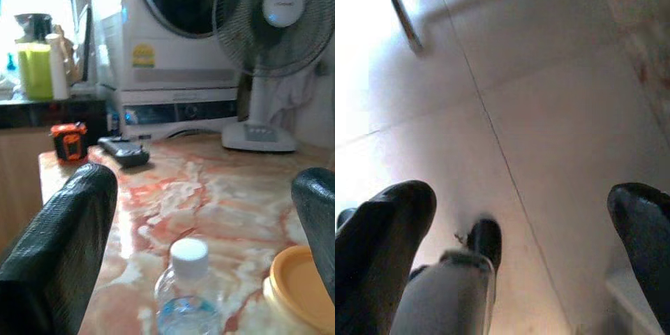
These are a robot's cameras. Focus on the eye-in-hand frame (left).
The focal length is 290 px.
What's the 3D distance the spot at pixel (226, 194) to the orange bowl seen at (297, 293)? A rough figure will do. 32 cm.
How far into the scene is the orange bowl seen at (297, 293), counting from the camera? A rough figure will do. 28 cm.
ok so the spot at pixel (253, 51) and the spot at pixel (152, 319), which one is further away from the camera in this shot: The spot at pixel (253, 51).
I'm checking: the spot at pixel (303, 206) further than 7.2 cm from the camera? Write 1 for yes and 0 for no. 1
